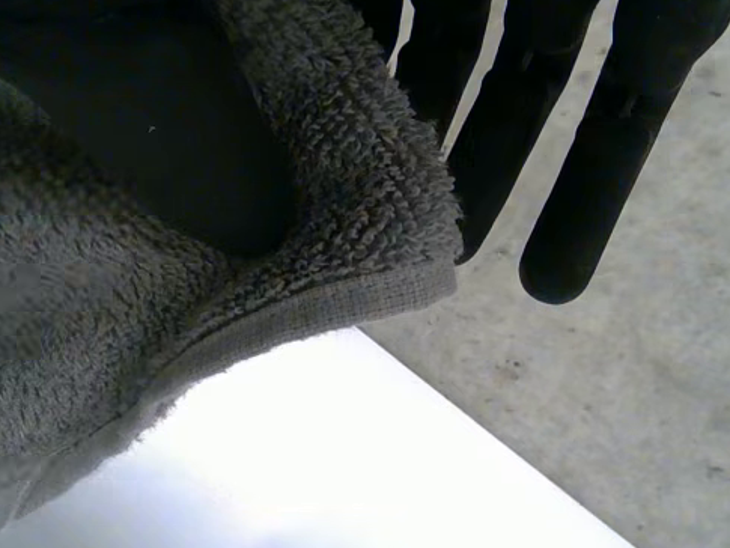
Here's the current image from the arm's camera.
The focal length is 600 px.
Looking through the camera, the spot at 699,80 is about 531 mm away.
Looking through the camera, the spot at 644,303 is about 558 mm away.
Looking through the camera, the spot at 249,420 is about 459 mm away.
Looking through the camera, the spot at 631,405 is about 565 mm away.
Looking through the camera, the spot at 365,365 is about 621 mm away.
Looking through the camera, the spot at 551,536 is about 512 mm away.
